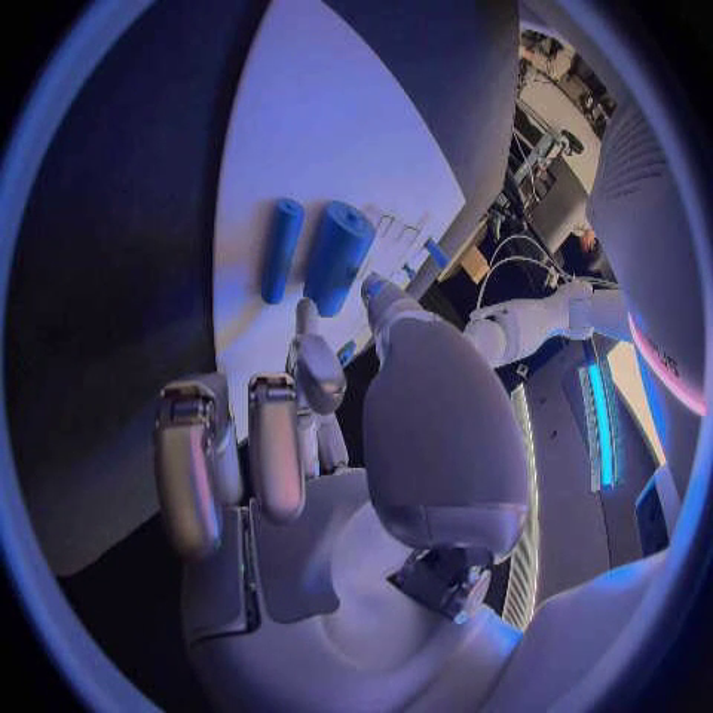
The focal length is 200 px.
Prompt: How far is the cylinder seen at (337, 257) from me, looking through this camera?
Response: About 10.9 centimetres from the camera.

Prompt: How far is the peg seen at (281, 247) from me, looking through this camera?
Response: About 8.8 centimetres from the camera.

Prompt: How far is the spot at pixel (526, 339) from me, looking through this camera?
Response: About 33.2 centimetres from the camera.

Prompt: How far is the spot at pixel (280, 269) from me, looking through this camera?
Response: About 9.7 centimetres from the camera.

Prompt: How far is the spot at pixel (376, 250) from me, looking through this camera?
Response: About 16.4 centimetres from the camera.

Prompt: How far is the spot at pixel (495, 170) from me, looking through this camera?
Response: About 28.4 centimetres from the camera.

